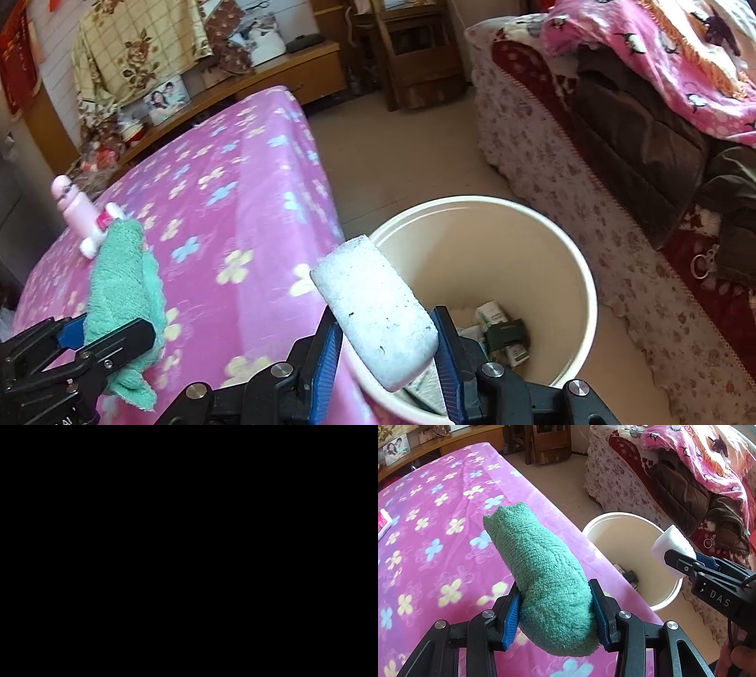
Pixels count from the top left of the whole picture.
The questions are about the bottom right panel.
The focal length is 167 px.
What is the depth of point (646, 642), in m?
0.062
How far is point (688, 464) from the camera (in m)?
0.400
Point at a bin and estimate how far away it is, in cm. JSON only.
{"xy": [626, 540], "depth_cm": 46.8}
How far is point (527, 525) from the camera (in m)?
0.112
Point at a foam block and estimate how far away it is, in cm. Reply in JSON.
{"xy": [670, 542], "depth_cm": 15.5}
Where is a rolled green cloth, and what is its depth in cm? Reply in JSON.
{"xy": [542, 567], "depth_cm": 9.6}
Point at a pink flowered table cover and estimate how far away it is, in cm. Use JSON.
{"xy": [423, 583], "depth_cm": 18.0}
